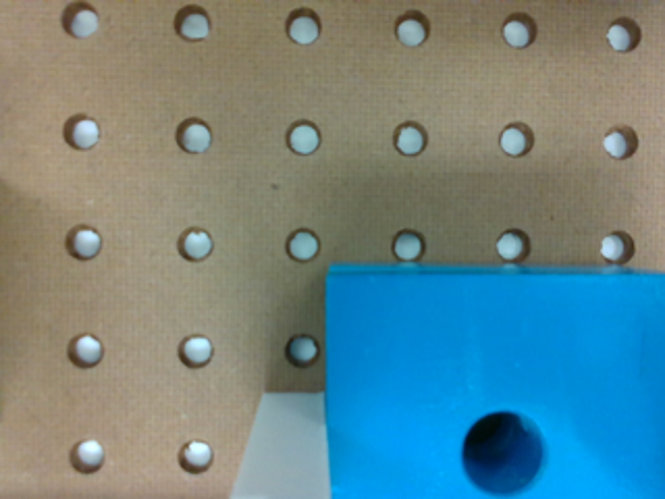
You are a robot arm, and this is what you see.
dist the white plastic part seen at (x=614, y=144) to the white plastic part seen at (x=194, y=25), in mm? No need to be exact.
104 mm.
